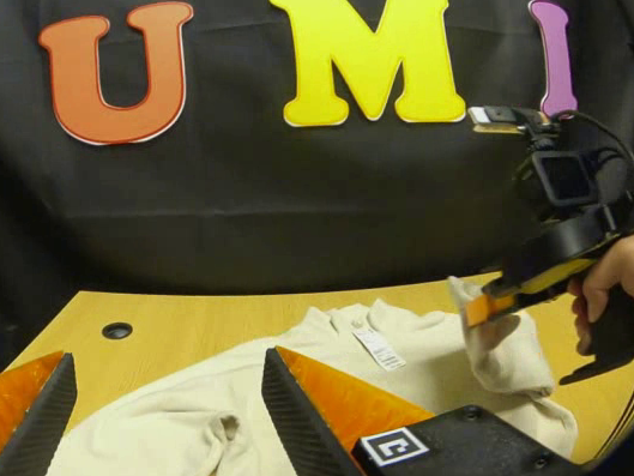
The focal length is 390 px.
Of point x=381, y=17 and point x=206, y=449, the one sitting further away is point x=381, y=17.
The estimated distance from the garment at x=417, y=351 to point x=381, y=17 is 22.9 inches.
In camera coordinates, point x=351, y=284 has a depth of 27.7 inches.
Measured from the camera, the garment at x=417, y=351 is 19.8 inches away.
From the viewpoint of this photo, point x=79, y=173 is 23.0 inches away.
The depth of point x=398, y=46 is 22.3 inches.
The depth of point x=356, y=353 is 20.1 inches.
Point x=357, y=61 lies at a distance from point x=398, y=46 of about 3.3 inches.
